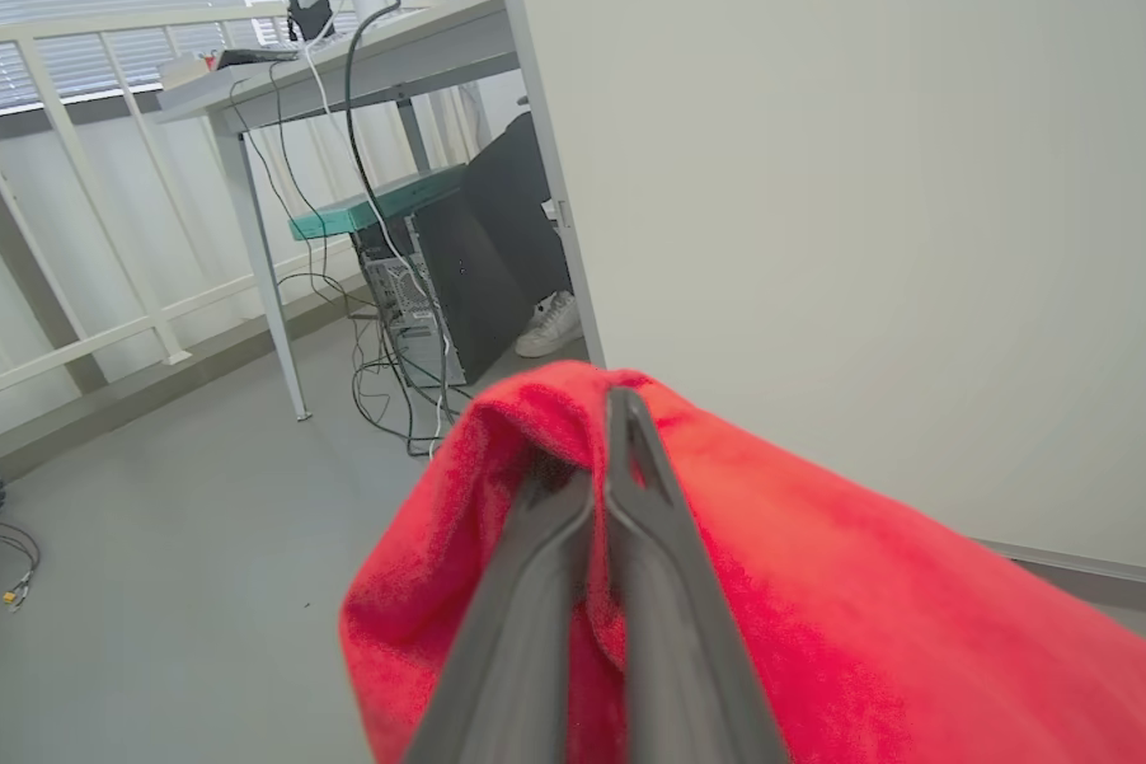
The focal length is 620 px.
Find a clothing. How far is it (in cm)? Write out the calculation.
Pixel: (505, 177)
Opposite edges: (494, 140), (532, 301)
Apparent size = sqrt((532 - 494)**2 + (301 - 140)**2) = 165 px
Real size ~ 42.0 cm
Depth = focal length * real size / apparent size = 620 * 42.0 / 165 = 157.8 cm
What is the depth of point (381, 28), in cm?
91.7
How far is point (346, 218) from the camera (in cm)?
132.4
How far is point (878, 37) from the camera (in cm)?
54.6
